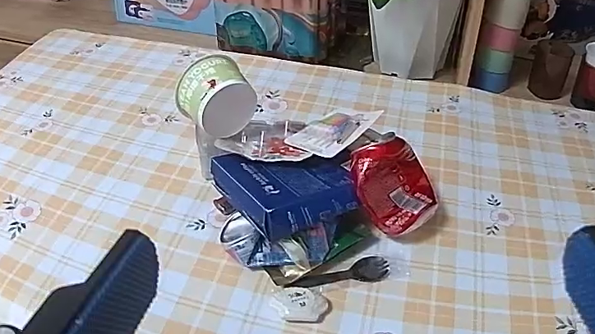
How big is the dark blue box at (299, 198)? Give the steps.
True size ≈ 13.1 cm
Edge pixels: (225, 195), (356, 202)
Apparent size = √((356 − 225)² + (202 − 195)²) = 131 px
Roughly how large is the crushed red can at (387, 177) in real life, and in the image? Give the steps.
True size ≈ 9.6 cm
Edge pixels: (371, 144), (413, 229)
Apparent size = √((413 − 371)² + (229 − 144)²) = 95 px
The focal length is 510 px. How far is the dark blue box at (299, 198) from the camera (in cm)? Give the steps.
Depth = focal length × true size ÷ apparent size = 510 × 13.1 ÷ 131 = 51.0 cm
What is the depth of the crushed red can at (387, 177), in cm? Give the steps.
Depth = focal length × true size ÷ apparent size = 510 × 9.6 ÷ 95 = 51.5 cm
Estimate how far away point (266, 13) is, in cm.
82.6
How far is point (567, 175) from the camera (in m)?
0.642
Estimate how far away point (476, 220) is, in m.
0.561
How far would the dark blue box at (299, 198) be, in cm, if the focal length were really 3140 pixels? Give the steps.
Depth = focal length × true size ÷ apparent size = 3140 × 13.1 ÷ 131 = 314.0 cm
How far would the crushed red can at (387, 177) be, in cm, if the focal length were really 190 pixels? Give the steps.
Depth = focal length × true size ÷ apparent size = 190 × 9.6 ÷ 95 = 19.2 cm
